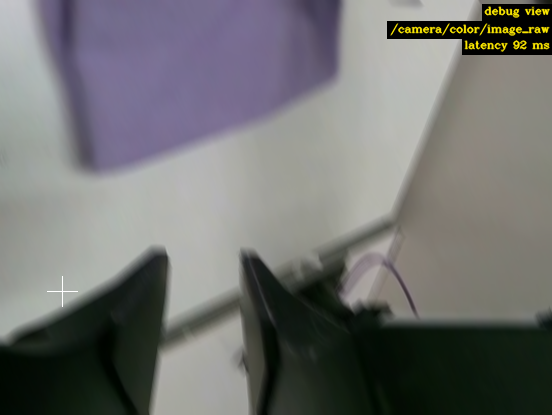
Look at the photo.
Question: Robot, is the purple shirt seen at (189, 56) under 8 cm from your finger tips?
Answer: No

